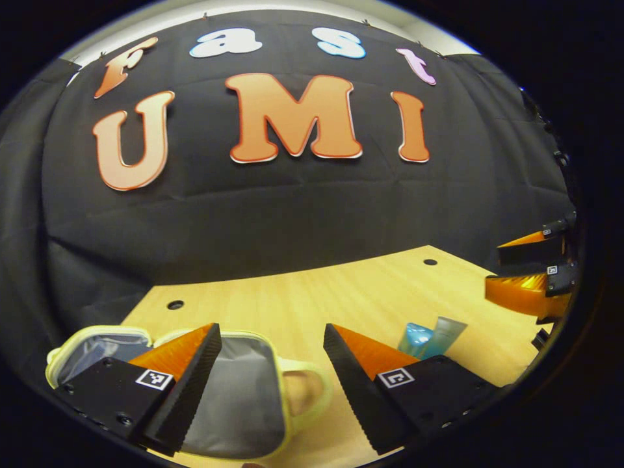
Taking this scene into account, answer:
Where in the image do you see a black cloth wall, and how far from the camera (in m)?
(272, 208), 0.596 m

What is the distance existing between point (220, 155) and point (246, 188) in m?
0.130

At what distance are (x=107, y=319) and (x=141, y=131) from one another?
2.521ft

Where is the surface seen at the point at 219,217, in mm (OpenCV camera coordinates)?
(-264, -56, 554)

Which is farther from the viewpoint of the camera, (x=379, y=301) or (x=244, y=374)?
(x=379, y=301)

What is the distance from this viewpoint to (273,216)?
1.990 feet

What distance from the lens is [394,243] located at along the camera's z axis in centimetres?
80.1

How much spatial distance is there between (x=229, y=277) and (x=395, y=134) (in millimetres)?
809

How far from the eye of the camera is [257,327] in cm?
43.5

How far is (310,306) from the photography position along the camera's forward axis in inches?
20.44

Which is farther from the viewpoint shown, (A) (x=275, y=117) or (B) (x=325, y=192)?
(B) (x=325, y=192)

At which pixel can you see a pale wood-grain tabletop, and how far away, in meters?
(311, 299), 0.553 meters

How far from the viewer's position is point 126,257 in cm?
48.6

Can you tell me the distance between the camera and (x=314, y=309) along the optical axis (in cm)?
50.5

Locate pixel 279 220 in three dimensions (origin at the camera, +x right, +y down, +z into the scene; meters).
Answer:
(-0.098, -0.046, 0.618)

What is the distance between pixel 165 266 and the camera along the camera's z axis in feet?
1.807

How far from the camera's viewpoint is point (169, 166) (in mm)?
449

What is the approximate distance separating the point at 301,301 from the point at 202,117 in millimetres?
646

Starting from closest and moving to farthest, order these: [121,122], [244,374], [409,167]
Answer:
1. [244,374]
2. [121,122]
3. [409,167]
